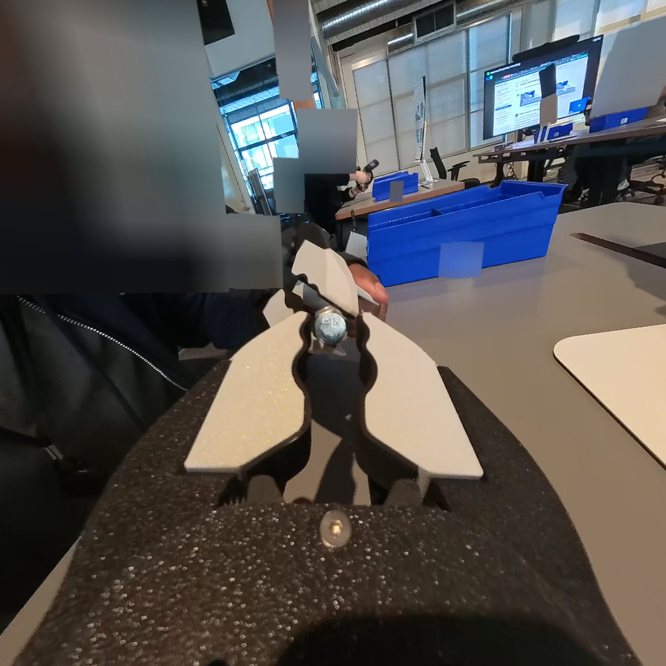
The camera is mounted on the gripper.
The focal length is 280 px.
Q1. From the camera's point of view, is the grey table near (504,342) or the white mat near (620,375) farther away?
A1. The grey table

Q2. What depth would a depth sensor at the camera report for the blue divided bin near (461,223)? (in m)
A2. Around 0.423 m

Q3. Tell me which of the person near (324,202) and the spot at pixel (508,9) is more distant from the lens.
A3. The spot at pixel (508,9)

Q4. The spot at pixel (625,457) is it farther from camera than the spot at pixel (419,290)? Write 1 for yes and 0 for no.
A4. 0

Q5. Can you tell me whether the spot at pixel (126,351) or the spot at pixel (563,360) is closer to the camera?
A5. The spot at pixel (563,360)

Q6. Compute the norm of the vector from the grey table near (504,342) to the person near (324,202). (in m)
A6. Around 1.896 m

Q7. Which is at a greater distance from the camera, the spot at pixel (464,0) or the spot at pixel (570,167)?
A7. The spot at pixel (464,0)

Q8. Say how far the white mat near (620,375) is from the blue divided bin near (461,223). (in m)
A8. Around 0.287 m

